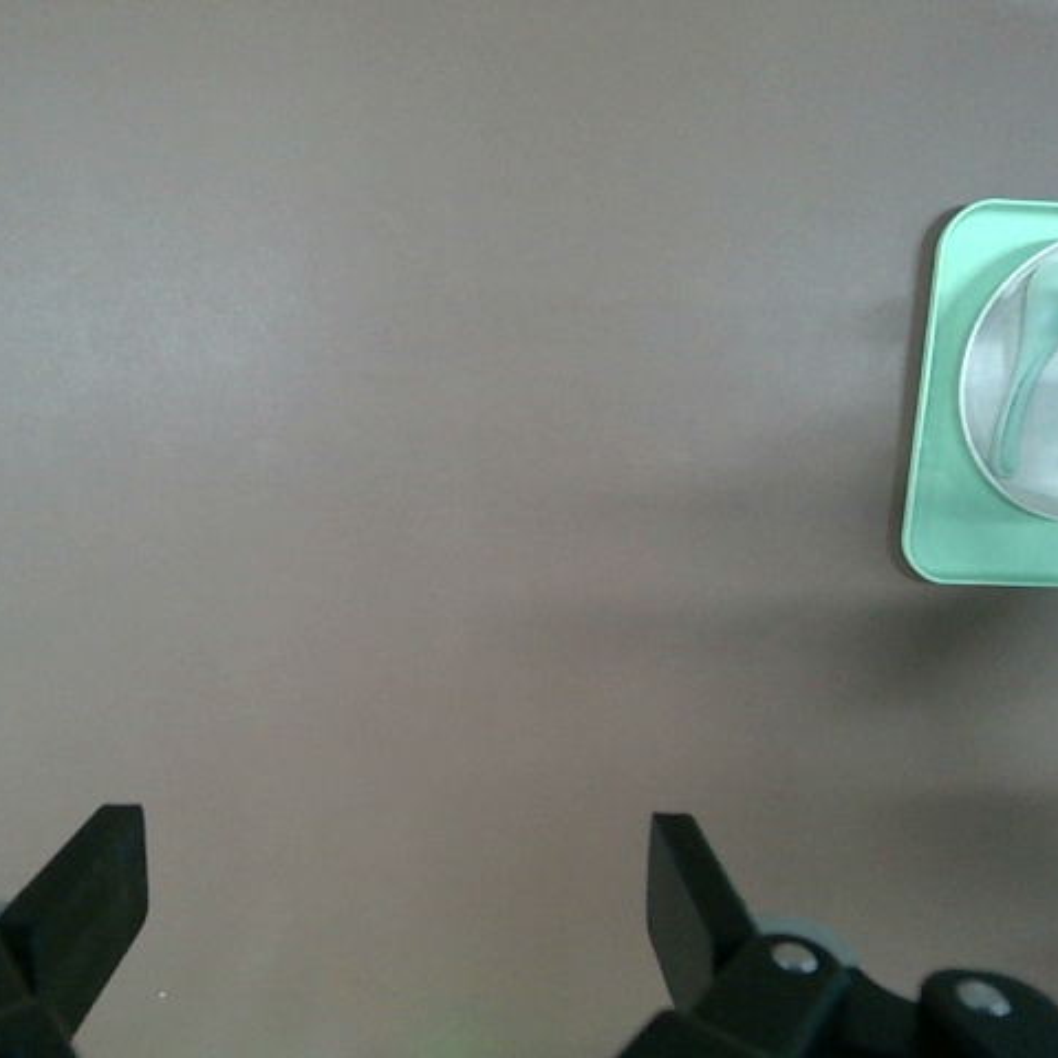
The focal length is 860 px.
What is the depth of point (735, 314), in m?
0.592
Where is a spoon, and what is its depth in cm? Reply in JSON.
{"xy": [1054, 292], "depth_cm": 57.9}
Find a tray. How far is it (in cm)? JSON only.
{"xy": [1041, 530], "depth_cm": 61.9}
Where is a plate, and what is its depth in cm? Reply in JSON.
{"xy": [1054, 486], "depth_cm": 60.5}
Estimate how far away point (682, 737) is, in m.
0.638
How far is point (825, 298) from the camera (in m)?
0.592
